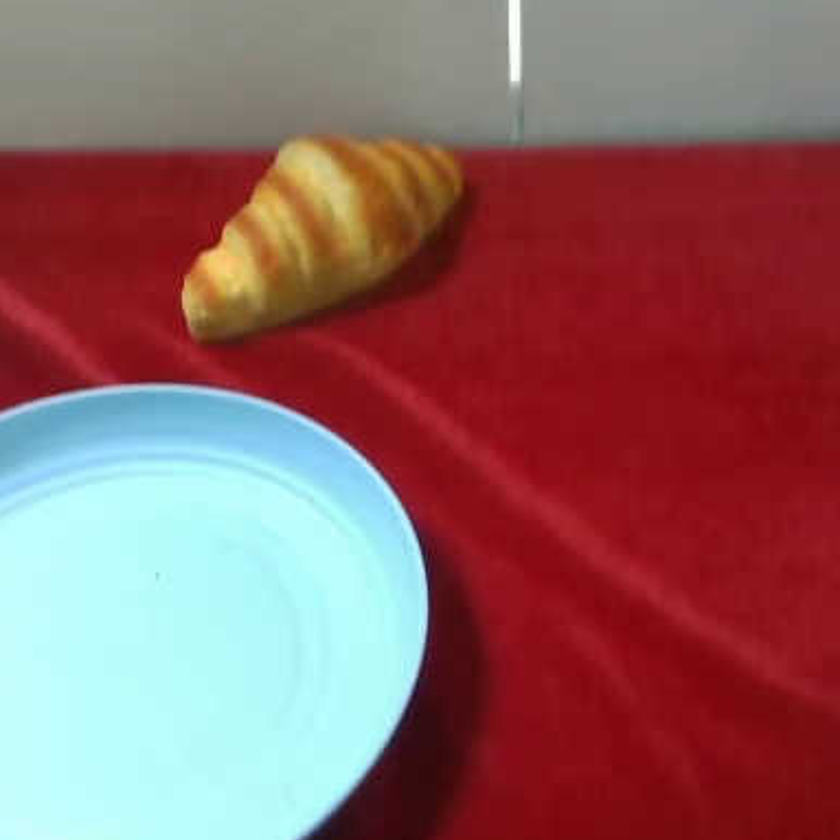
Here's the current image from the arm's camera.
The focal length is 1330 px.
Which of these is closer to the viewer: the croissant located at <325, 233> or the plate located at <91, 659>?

The plate

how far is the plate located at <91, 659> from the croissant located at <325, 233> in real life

215 millimetres

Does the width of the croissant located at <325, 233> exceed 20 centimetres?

No

